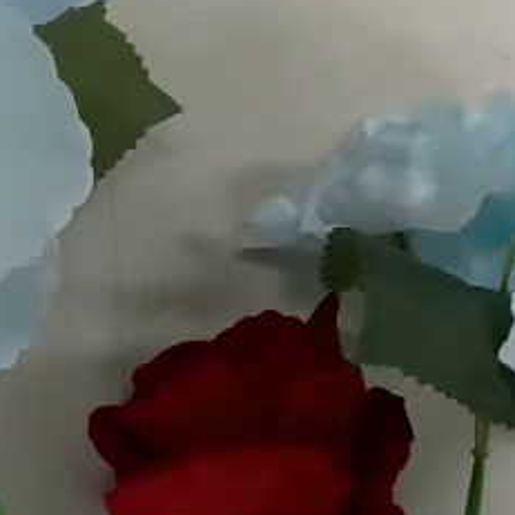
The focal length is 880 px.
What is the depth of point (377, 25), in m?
0.31
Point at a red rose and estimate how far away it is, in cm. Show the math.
Pixel: (268, 447)
Edge pixels: (89, 432), (408, 444)
Span in pixels = √((408 - 89)² + (444 - 432)²) = 319 px
Physical span ≈ 9.1 cm
Depth = focal length · physical span / span in pixels = 880 · 9.1 / 319 = 25.1 cm
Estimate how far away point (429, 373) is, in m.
0.22
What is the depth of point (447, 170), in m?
0.24
